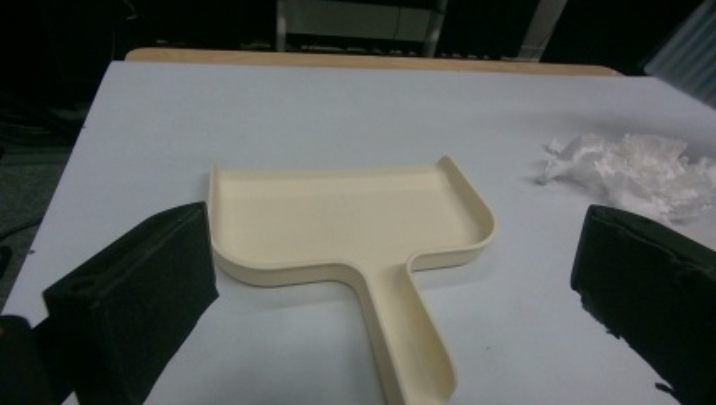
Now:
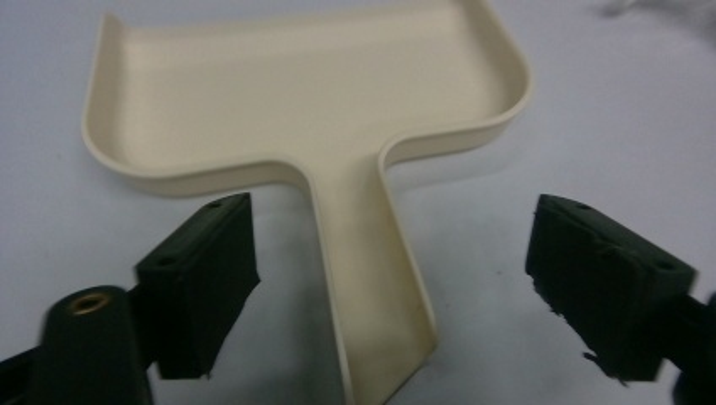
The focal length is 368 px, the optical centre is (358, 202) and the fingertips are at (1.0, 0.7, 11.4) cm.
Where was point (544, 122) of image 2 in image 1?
[506, 250]
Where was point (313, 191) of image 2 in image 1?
[367, 283]
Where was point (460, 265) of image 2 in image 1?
[462, 341]
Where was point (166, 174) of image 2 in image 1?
[262, 267]
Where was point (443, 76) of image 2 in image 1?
[438, 216]
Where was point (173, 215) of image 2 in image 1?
[258, 299]
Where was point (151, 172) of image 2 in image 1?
[251, 265]
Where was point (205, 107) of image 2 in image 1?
[279, 226]
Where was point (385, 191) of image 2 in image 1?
[414, 286]
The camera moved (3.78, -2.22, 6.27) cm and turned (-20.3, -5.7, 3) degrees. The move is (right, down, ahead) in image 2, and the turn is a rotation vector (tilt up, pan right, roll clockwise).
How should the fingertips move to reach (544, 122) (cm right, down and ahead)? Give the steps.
In image 1: (506, 250)
Lens distortion: small, but the shift is too small to rely on once the turn is undone
Depth ~ 16.1 cm
Right of the camera = (x - centre x) * depth / focal length = (544 - 358) * 16.1 / 368 = 8.1 cm
Down from the camera = (y - centre y) * depth / focal length = (122 - 202) * 16.1 / 368 = -3.5 cm
From the fingertips = (right, down, depth) - fingertips = (8.1, -3.5, 16.1) - (1.0, 0.7, 11.4) = (7.1, -4.2, 4.7) cm
Between the fingers? no
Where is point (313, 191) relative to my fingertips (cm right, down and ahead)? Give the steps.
In image 1: (367, 283)
Lens distortion: small
Without the rotation = (367, 283) rotated by (20.3, 5.7, -3) degrees = (405, 150)
Parallax in x = 405 - 313 = 92 px
Pixels from centre = 405 - 358 = 47 px
Depth = (focal length * move right - pixels from centre * move ahead) / parallax = (368 * 3.78 - 47 * 6.27) / 92 = (1391.04 - 294.69) / 92 = 1096.35 / 92 = 11.9 cm
Right of the camera = (x - centre x) * depth / focal length = (313 - 358) * 11.9 / 368 = -1.5 cm
Down from the camera = (y - centre y) * depth / focal length = (191 - 202) * 11.9 / 368 = -0.4 cm
From the fingertips = (right, down, depth) - fingertips = (-1.5, -0.4, 11.9) - (1.0, 0.7, 11.4) = (-2.5, -1.1, 0.5) cm
Between the fingers? maybe
